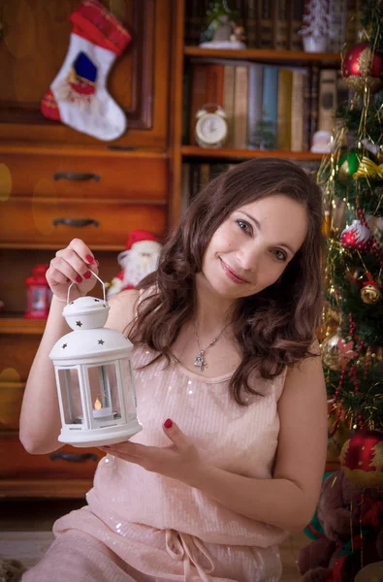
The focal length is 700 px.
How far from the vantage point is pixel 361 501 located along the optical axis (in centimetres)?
192

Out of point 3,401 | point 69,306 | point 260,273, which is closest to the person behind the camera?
point 69,306

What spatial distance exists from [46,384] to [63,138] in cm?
173

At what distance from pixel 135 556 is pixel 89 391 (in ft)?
1.06

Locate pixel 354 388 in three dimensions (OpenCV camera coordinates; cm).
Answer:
(41, 25, 177)

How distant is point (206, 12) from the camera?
110 inches

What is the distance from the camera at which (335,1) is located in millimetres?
2785

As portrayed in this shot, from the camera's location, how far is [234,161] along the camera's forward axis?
2881 millimetres

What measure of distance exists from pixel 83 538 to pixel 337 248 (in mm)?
1085

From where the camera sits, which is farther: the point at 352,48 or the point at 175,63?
the point at 175,63

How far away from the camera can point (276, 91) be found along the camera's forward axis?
9.02 ft

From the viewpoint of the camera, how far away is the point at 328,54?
8.71ft

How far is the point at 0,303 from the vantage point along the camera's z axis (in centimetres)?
272

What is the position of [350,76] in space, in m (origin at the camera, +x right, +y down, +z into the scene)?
(0.43, -0.58, 1.90)

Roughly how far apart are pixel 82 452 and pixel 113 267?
75 cm

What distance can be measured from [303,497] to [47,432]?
1.46 ft

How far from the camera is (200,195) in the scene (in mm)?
1303

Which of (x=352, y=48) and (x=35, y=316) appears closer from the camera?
(x=352, y=48)

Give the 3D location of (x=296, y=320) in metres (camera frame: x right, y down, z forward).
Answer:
(0.19, 0.05, 1.29)

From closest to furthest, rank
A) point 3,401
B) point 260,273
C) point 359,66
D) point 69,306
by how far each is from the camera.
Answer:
point 69,306 → point 260,273 → point 359,66 → point 3,401

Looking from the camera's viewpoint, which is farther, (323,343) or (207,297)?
(323,343)

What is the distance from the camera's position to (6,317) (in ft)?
8.70

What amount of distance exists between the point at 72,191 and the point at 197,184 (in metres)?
0.49
